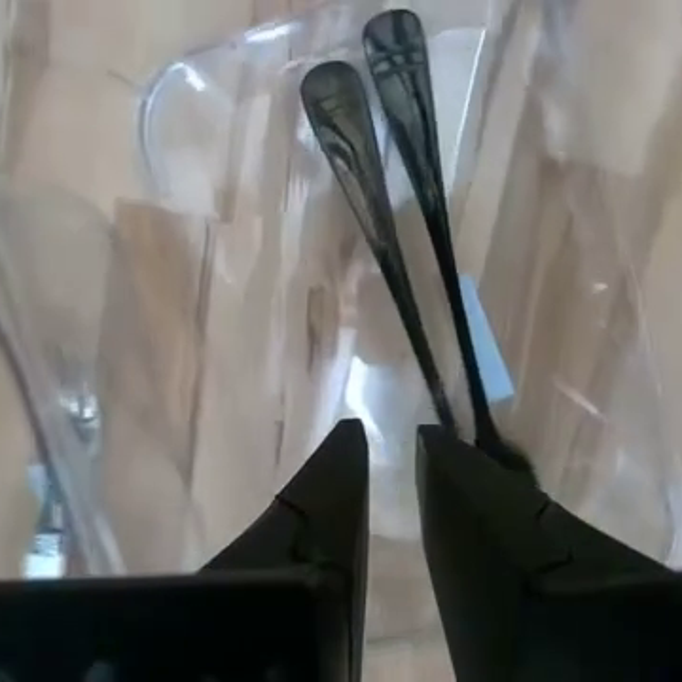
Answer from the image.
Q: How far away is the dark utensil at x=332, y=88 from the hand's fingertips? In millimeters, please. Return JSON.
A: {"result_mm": 140}
